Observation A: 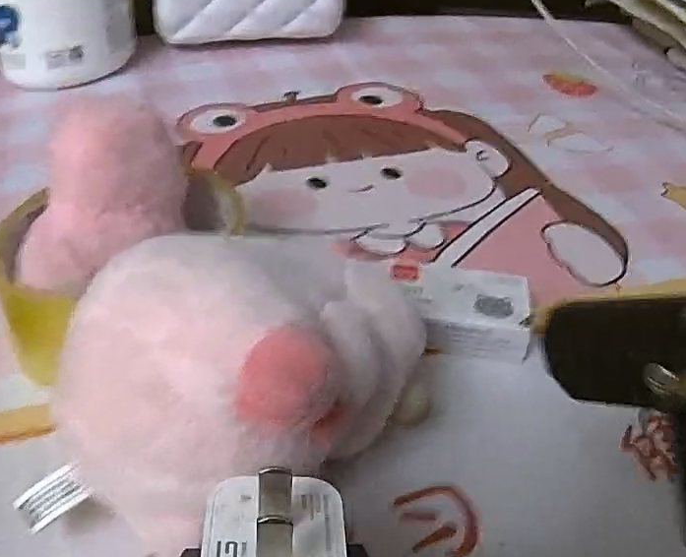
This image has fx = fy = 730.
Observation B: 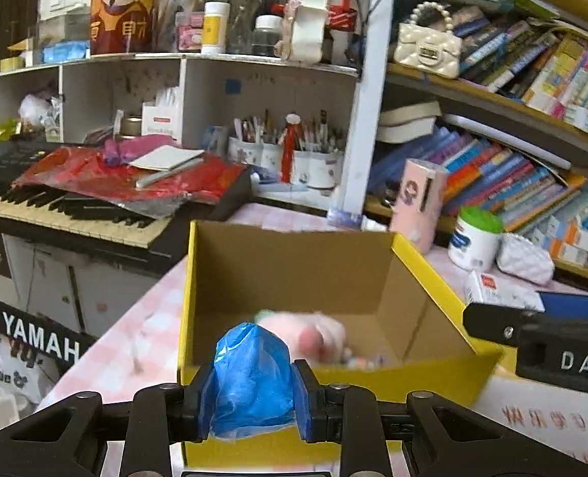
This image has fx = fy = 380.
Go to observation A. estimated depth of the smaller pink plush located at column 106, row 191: 8.6 in
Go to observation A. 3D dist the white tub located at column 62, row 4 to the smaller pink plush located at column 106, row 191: 9.6 in
